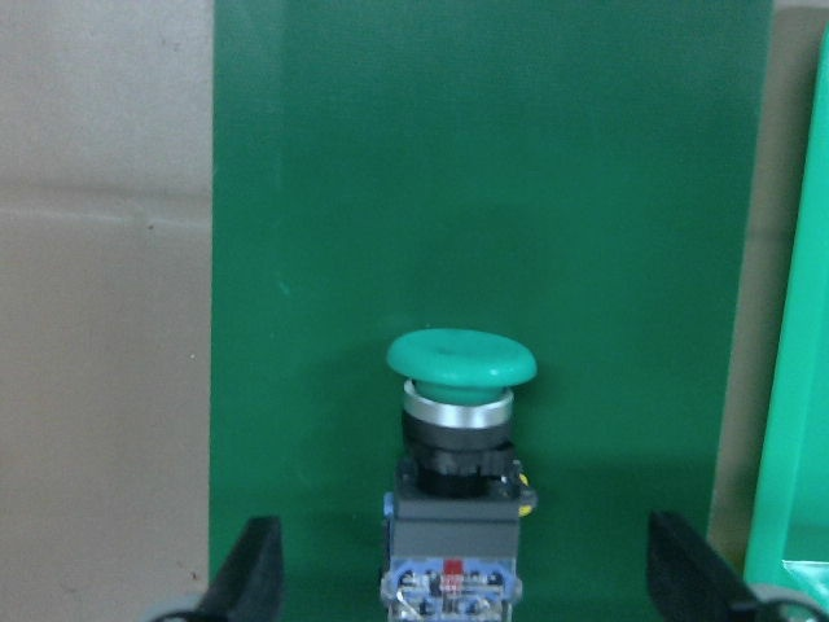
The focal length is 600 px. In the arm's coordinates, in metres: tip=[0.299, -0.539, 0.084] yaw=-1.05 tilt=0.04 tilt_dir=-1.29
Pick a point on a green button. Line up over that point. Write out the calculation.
Green button: at (456, 366)
Spot straight below the gripper: (462, 532)
Offset right in the picture ~ -0.002 m
Offset up in the picture ~ 0.046 m
Picture right, in the arm's axes = (cos(yaw), sin(yaw)) = (cos(-1.05), sin(-1.05)) = (0.498, -0.867)
Picture up, in the arm's axes = (-sin(yaw), cos(yaw)) = (0.867, 0.498)
Move = offset right * picture right + offset up * picture up = -0.002 * (0.498, -0.867) + 0.046 * (0.867, 0.498) = (0.039, 0.025) m
Target = tip + move = (0.299, -0.539) + (0.039, 0.025) = (0.338, -0.514) m
Distance to move = sqrt(0.039**2 + 0.025**2) = 0.046 m
Lined up already (within 0.02 m)? 0.046 >= 0.02, so no
